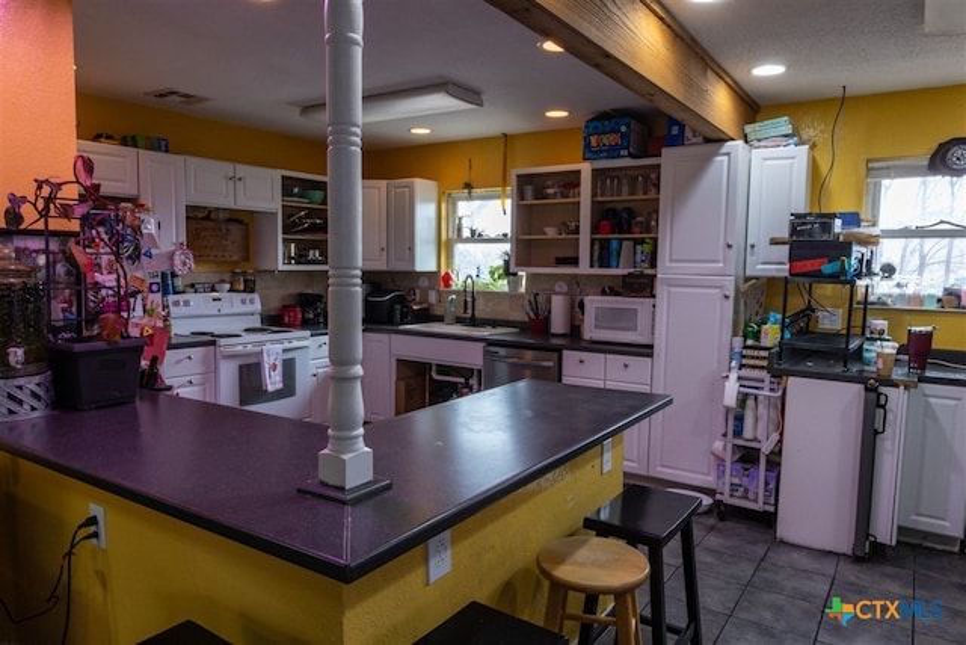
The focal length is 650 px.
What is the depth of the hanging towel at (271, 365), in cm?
450.0
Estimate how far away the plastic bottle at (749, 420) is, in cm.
359.6
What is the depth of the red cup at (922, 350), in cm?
319.9
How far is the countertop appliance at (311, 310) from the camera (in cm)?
547.3
